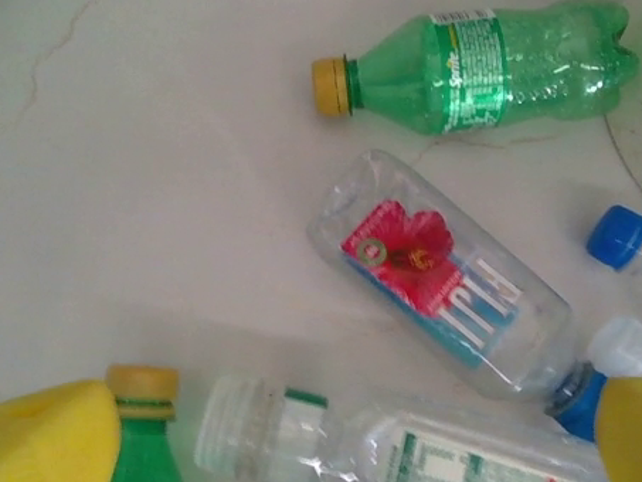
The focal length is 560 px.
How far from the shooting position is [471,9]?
12.84 inches

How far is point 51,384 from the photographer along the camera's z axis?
10.61 inches

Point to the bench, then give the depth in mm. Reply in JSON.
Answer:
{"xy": [177, 145], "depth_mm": 297}

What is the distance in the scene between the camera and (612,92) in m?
0.272

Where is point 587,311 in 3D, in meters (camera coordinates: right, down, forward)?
(0.141, 0.037, 0.291)

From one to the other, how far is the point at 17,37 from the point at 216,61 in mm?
109

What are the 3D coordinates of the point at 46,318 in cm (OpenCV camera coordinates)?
(-13.2, 3.7, 27.6)

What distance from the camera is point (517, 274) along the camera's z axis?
240 millimetres

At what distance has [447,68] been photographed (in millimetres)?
258

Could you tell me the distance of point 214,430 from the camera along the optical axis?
0.748 feet

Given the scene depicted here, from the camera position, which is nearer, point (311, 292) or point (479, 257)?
point (479, 257)

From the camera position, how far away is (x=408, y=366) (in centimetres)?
27.9

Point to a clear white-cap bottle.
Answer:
(431,478)

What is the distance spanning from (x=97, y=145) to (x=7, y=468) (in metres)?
0.251

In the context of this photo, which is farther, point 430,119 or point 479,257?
point 430,119

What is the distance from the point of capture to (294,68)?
31.1cm

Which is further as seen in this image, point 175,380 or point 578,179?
point 578,179

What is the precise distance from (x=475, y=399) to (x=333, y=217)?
115 mm

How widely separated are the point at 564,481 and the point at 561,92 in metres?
0.175
